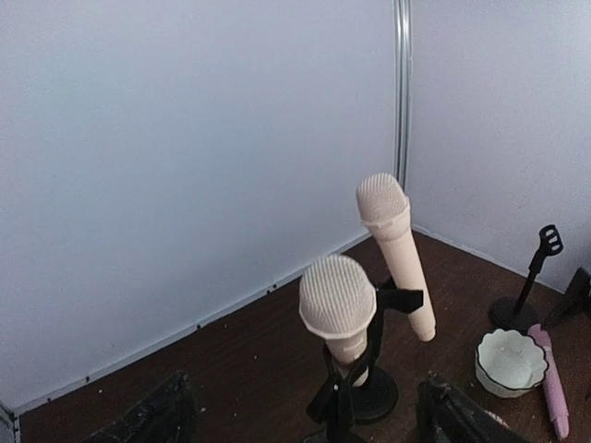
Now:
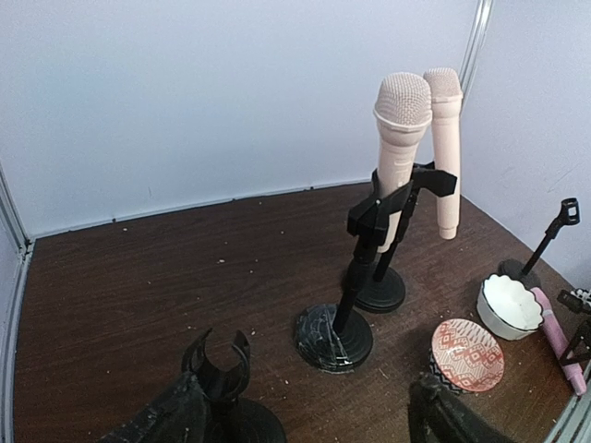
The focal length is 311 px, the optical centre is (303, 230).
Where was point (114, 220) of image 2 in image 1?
[88, 378]
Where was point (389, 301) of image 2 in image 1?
[383, 408]
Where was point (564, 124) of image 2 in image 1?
[519, 134]
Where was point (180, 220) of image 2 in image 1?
[151, 368]
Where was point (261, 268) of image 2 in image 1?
[245, 407]
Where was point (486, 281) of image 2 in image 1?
[479, 346]
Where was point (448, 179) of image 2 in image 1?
[412, 295]
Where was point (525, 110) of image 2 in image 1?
[474, 130]
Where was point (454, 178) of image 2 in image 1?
[419, 293]
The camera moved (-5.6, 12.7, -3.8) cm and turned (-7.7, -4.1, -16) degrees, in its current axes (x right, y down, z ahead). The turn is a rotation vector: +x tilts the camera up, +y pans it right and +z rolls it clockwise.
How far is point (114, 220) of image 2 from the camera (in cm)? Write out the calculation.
Match in image 1: (88, 378)
Lens distortion: too large to triangulate
Estimated depth ≈ 57.4 cm
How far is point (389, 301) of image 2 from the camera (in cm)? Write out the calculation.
Match in image 1: (383, 408)
Lens distortion: too large to triangulate
Estimated depth ≈ 47.1 cm
